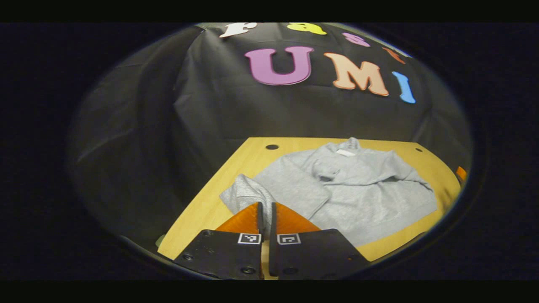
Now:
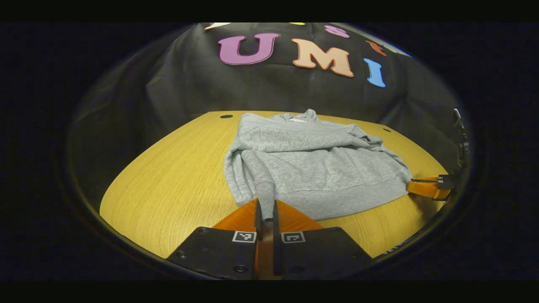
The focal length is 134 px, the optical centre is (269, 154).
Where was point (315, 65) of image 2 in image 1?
[354, 85]
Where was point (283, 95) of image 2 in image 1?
[325, 119]
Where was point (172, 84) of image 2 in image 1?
[205, 106]
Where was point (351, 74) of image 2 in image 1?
[386, 93]
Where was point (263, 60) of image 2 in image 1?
[303, 80]
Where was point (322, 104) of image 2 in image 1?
[361, 127]
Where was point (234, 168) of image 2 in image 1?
hidden
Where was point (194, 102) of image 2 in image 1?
[232, 126]
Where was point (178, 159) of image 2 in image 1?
hidden
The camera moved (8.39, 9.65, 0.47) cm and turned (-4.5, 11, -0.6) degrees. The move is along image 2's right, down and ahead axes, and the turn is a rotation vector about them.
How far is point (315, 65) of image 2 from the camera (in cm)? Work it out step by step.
In image 1: (354, 85)
Lens distortion: too large to triangulate
Depth by eye ≈ 49.4 cm
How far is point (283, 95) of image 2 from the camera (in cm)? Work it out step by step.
In image 1: (325, 119)
Lens distortion: too large to triangulate
Depth by eye ≈ 59.9 cm
